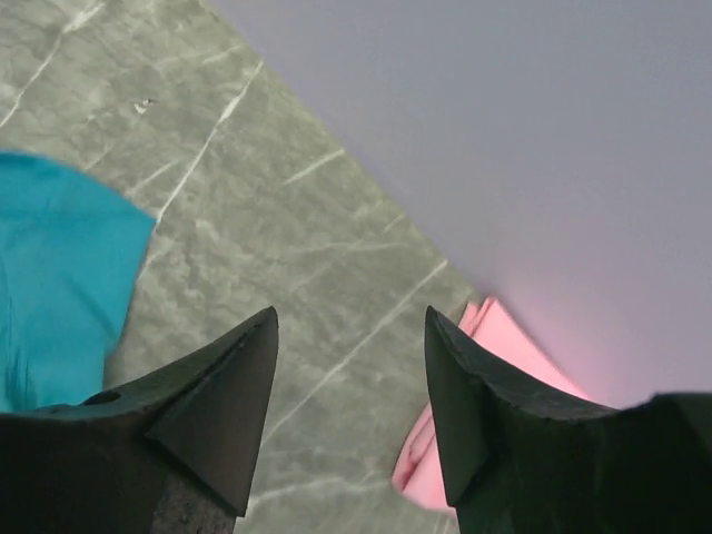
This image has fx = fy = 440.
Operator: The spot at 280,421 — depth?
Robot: 338 millimetres
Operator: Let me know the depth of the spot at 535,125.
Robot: 244 millimetres
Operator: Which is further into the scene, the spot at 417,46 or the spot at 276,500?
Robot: the spot at 276,500
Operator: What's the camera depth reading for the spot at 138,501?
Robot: 64 millimetres
